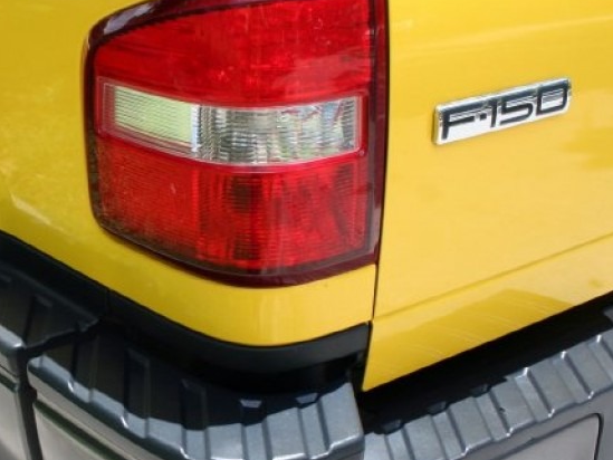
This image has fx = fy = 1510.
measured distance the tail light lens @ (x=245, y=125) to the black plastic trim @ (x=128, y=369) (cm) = 32
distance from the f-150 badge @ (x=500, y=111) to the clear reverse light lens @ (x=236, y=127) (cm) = 30
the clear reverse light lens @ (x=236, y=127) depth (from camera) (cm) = 159
